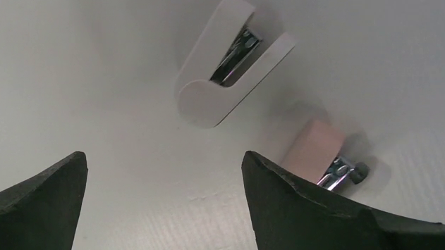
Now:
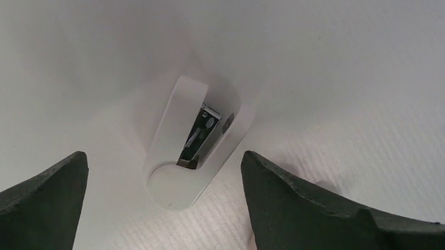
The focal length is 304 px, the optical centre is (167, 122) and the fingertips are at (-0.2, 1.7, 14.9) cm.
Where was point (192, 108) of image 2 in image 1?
[234, 26]
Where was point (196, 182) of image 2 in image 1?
[227, 100]
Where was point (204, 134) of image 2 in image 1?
[242, 53]
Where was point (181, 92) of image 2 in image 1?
[226, 6]
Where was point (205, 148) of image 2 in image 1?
[241, 67]
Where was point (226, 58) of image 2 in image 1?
out of view
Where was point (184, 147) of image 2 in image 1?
[220, 65]
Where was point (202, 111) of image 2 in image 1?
[244, 30]
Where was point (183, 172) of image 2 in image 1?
[214, 89]
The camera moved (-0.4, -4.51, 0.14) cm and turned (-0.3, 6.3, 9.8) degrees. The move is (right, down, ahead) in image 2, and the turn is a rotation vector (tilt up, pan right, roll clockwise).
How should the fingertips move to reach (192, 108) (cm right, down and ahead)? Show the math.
Match in image 1: (234, 26)
Lens distortion: small
With the camera's turn undone = (234, 26) rotated by (0.3, -6.3, -9.8) degrees = (183, 19)
Disparity in y = 19 − 108 = -89 px
Pixels from centre = 19 − 122 = -103 px
Depth = (focal length × move down − pixels from centre × move ahead) / disparity = (304 × (-4.51) − (-103) × 0.14) / (-89) = (-1371.04 − (-14.42)) / (-89) = -1356.62 / (-89) = 15.2 cm
Right of the camera = (x − centre x) × depth / focal length = (192 − 167) × 15.2 / 304 = 1.2 cm
Down from the camera = (y − centre y) × depth / focal length = (108 − 122) × 15.2 / 304 = -0.7 cm
Offset = (right, down, depth) − fingertips = (1.2, -0.7, 15.2) − (-0.2, 1.7, 14.9) = (1.4, -2.4, 0.3) cm
Would the fingertips close on that exact spot? no
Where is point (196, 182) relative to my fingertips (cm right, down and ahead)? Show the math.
Match in image 1: (227, 100)
Lens distortion: small
With the camera's turn undone = (227, 100) rotated by (0.3, -6.3, -9.8) degrees = (188, 92)
Disparity in y = 92 − 182 = -90 px
Pixels from centre = 92 − 122 = -30 px
Depth = (focal length × move down − pixels from centre × move ahead) / disparity = (304 × (-4.51) − (-30) × 0.14) / (-90) = (-1371.04 − (-4.2)) / (-90) = -1366.84 / (-90) = 15.2 cm
Right of the camera = (x − centre x) × depth / focal length = (196 − 167) × 15.2 / 304 = 1.4 cm
Down from the camera = (y − centre y) × depth / focal length = (182 − 122) × 15.2 / 304 = 3.0 cm
Offset = (right, down, depth) − fingertips = (1.4, 3.0, 15.2) − (-0.2, 1.7, 14.9) = (1.6, 1.3, 0.3) cm
Would the fingertips close on that exact spot? maybe
